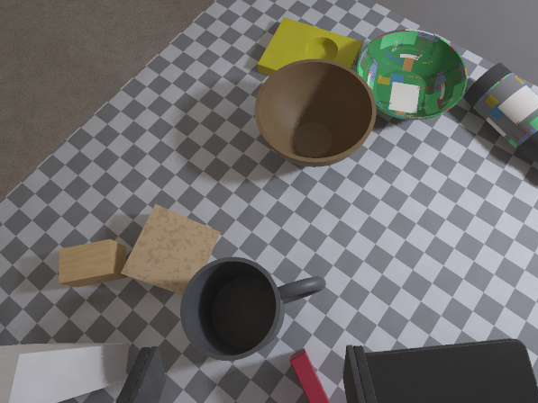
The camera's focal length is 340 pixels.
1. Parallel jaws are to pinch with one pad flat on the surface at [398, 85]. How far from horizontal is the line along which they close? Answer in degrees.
90 degrees
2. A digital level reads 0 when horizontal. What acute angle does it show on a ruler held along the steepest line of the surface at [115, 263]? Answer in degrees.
89 degrees
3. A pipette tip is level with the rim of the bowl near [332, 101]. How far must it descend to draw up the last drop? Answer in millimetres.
54 millimetres
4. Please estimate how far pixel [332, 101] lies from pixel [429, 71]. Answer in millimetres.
117 millimetres
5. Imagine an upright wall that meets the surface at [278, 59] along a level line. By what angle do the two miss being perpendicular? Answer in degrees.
0 degrees
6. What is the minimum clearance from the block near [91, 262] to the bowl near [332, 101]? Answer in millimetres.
162 millimetres
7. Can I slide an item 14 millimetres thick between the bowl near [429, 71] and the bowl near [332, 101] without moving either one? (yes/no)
No
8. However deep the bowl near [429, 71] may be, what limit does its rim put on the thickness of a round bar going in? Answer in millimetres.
105 millimetres
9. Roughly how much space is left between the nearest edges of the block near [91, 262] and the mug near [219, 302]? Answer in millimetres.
84 millimetres
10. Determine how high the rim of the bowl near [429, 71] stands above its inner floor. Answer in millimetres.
30 millimetres
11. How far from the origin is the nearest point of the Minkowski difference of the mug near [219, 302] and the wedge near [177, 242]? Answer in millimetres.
18 millimetres
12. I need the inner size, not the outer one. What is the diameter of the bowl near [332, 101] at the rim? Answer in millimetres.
101 millimetres
